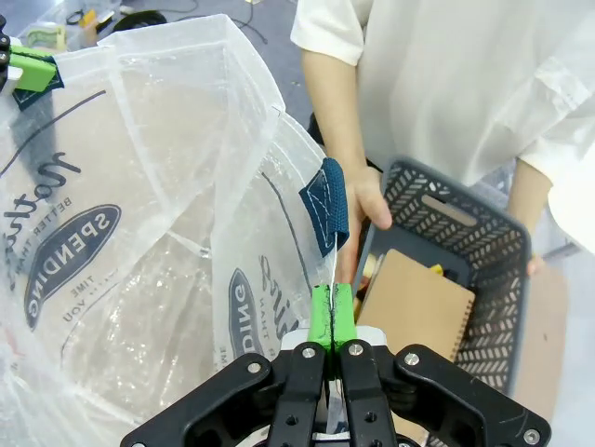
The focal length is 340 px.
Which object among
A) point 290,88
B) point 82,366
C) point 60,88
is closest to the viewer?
point 60,88

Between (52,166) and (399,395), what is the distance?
0.924 ft

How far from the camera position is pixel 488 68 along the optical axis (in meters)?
0.38

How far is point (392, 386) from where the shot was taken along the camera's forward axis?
0.10m

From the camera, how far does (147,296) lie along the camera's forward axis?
354mm

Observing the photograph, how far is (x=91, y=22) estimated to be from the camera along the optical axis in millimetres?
1010

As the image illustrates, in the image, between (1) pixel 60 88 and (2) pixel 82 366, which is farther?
(2) pixel 82 366

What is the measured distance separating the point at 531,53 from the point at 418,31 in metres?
0.16

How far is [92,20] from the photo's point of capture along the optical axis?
39.58 inches

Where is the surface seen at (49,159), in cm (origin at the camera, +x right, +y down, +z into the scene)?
(-20.0, -5.6, 21.1)

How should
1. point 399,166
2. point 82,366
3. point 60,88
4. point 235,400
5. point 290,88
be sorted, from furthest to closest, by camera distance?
point 290,88 > point 399,166 > point 82,366 > point 60,88 > point 235,400

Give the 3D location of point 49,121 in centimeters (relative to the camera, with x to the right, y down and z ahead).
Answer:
(-18.6, -8.0, 19.1)

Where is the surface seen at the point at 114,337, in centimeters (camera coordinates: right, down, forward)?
(-21.1, 12.1, 32.8)

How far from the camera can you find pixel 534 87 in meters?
0.36

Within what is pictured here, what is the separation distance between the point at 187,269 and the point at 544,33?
1.812ft

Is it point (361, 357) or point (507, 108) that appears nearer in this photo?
point (361, 357)

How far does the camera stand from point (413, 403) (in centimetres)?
9.3

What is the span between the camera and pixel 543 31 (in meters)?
0.31

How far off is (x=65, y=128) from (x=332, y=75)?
14.99 inches

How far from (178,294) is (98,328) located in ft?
0.35

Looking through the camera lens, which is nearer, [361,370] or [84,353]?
[361,370]

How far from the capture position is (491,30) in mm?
343

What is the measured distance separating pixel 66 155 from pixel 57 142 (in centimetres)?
1.4
